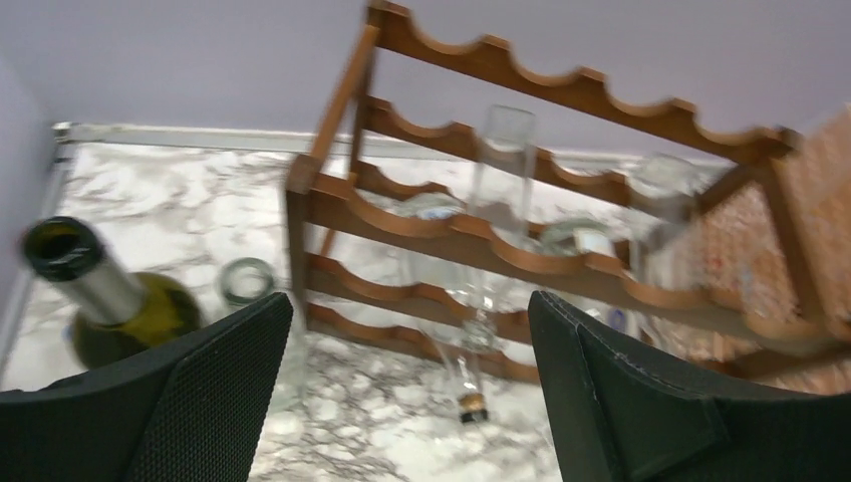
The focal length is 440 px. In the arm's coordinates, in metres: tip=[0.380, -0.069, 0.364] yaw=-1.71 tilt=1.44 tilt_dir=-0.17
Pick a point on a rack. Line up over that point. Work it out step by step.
Rack: at (421, 236)
Where the gripper would land: (338, 446)
Error right in the picture ~ 0.028 m
Error up in the picture ~ 0.096 m
Picture right, in the arm's axes = (cos(yaw), sin(yaw)) = (cos(-1.71), sin(-1.71)) = (-0.139, -0.990)
Picture up, in the arm's axes = (-sin(yaw), cos(yaw)) = (0.990, -0.139)
Move = error right * picture right + error up * picture up = 0.028 * (-0.139, -0.990) + 0.096 * (0.990, -0.139) = (0.091, -0.041) m
Target = tip + move = (0.380, -0.069) + (0.091, -0.041) = (0.471, -0.110) m
Distance to move = sqrt(0.091**2 + (-0.041)**2) = 0.100 m
Lined up before moving (within 0.02 m)? 0.100 >= 0.02, so no
